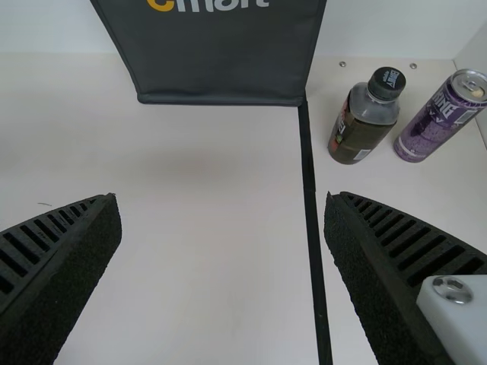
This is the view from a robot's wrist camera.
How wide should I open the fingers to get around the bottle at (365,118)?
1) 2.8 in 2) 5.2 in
1
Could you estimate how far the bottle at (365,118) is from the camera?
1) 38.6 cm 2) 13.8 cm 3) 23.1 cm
1
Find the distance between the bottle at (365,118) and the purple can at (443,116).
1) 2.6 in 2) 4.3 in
2
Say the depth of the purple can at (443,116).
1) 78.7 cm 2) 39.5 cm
2
